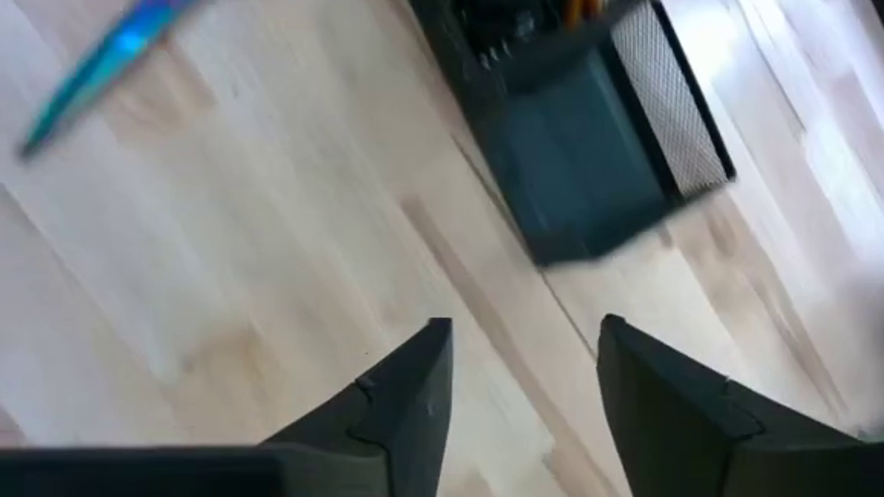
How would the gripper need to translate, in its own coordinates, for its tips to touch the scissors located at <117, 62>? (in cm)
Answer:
16.7 cm left / 6.1 cm up / 12.9 cm forward
